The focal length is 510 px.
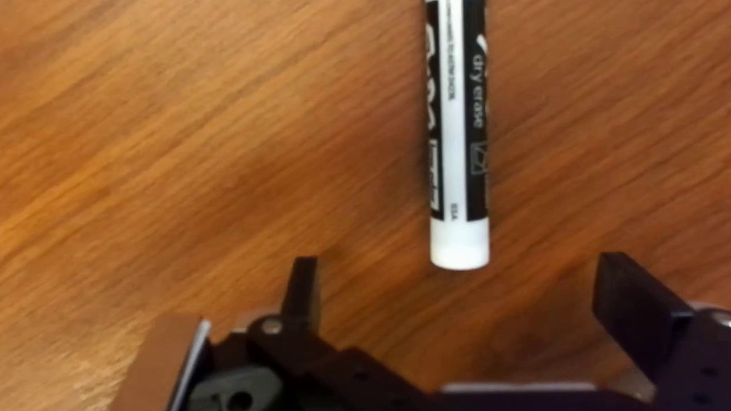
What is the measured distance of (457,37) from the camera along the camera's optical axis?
0.147 metres

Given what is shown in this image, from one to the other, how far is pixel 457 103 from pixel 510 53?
0.087ft

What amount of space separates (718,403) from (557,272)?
0.094 m

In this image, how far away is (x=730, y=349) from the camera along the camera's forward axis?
0.099 m

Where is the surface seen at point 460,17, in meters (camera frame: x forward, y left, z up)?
(0.146, -0.027, 0.053)

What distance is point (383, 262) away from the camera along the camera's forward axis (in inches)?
6.92

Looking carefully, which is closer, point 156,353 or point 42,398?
point 156,353

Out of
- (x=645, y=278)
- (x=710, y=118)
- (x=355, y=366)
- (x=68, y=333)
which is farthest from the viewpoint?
(x=68, y=333)

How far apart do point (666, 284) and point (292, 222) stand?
130 mm

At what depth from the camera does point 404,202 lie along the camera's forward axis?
17.1 centimetres

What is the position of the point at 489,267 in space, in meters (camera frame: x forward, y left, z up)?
(0.175, -0.043, -0.021)

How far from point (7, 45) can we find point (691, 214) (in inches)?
8.97

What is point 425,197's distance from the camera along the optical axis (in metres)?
0.170

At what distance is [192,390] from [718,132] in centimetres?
17.0

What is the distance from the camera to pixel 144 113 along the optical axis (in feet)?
0.550

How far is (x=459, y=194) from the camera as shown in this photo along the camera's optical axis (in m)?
0.156

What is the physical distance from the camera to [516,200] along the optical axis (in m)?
0.169

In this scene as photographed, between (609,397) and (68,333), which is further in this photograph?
(68,333)

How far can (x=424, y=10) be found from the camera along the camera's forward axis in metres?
0.158

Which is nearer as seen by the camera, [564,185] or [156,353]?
[156,353]

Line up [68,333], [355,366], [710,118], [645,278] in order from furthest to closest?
[68,333] > [710,118] > [645,278] > [355,366]

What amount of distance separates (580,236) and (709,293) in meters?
0.050

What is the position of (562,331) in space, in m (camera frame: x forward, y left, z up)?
(0.179, -0.070, -0.045)
